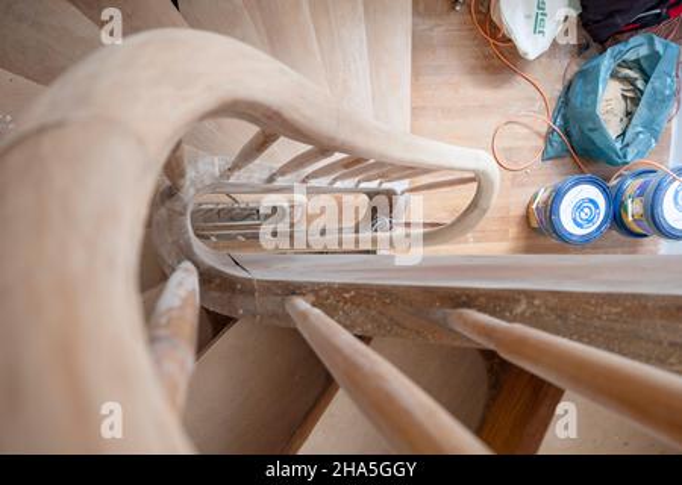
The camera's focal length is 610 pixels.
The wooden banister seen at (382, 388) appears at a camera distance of 74 cm.
